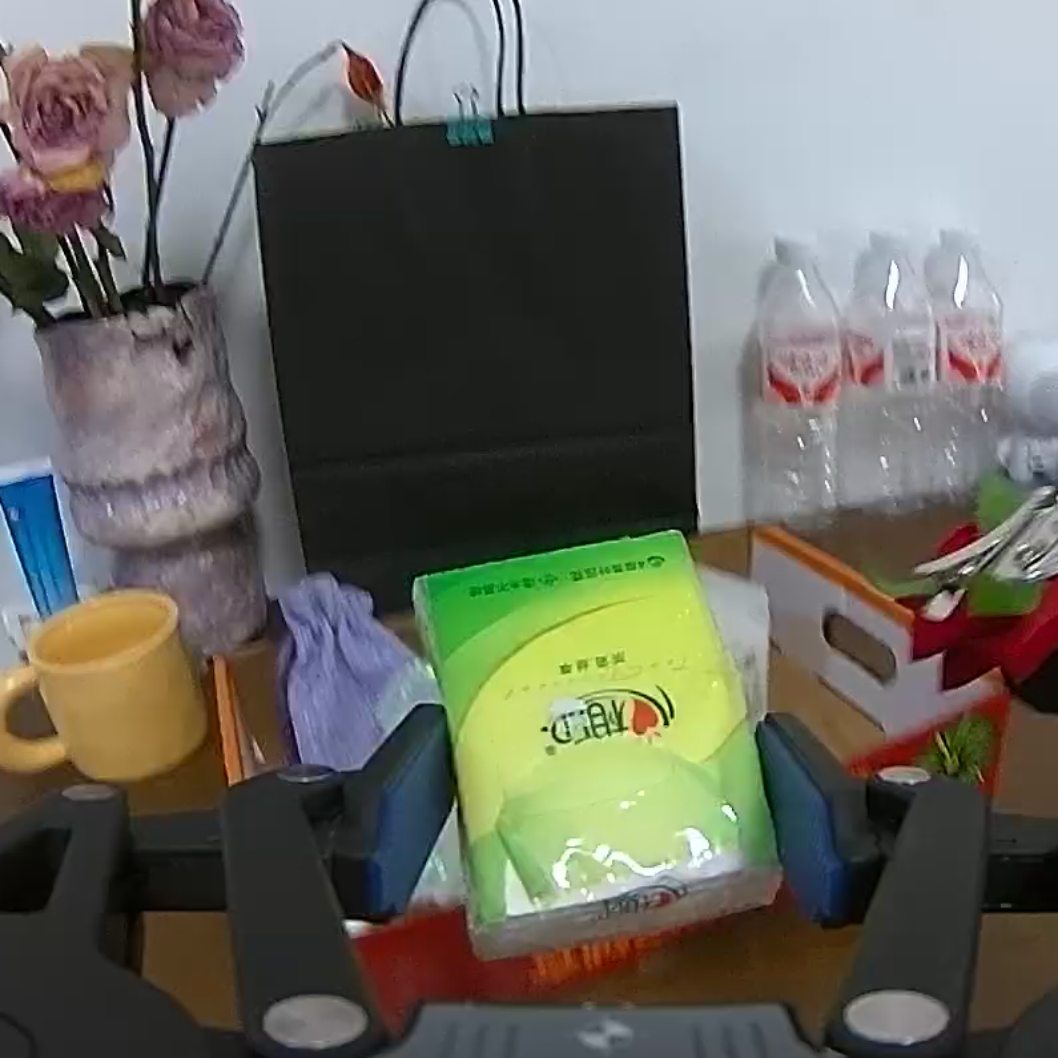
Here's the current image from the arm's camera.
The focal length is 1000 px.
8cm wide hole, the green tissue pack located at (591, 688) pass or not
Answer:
Yes.
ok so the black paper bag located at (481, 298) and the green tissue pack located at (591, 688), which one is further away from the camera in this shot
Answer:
The black paper bag.
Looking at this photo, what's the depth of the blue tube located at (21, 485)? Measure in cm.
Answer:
58.1cm.
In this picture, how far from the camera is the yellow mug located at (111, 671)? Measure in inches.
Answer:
18.9in.
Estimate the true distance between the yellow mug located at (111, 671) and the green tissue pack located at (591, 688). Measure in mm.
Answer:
427mm.
